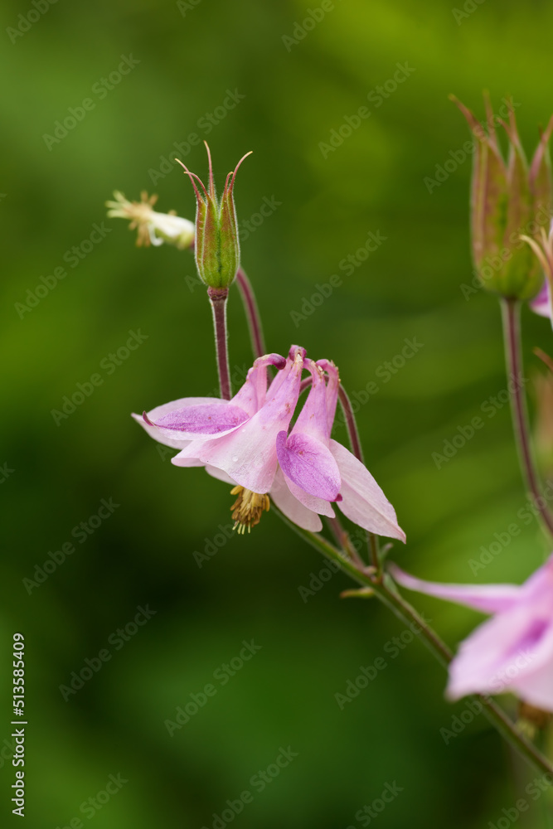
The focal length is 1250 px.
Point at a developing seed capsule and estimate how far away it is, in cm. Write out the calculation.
Pixel: (215, 230)
Edges: (204, 142), (219, 288)
Span in the image = √((219 − 204)² + (288 − 142)²) = 147 px
True span ≈ 2.5 cm
Distance from the camera = focal length × true span / span in the image = 1250 × 2.5 / 147 = 21.3 cm
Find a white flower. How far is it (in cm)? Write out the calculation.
Pixel: (152, 221)
Edges: (106, 201), (193, 241)
Span in the image = √((193 − 106)² + (241 − 201)²) = 96 px
True span ≈ 1.9 cm
Distance from the camera = focal length × true span / span in the image = 1250 × 1.9 / 96 = 24.7 cm
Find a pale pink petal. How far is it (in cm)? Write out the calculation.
Pixel: (254, 438)
Edges: (226, 472), (301, 359)
Span in the image = √((301 − 226)² + (472 − 359)²) = 136 px
True span ≈ 2.2 cm
Distance from the camera = focal length × true span / span in the image = 1250 × 2.2 / 136 = 20.2 cm
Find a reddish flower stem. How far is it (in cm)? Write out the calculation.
Pixel: (220, 338)
Edges: (216, 288), (225, 399)
Span in the image = √((225 − 216)² + (399 − 288)²) = 111 px
True span ≈ 1.9 cm
Distance from the camera = focal length × true span / span in the image = 1250 × 1.9 / 111 = 21.4 cm
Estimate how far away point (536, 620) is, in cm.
17.4
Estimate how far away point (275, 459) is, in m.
0.20
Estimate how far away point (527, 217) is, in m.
0.24
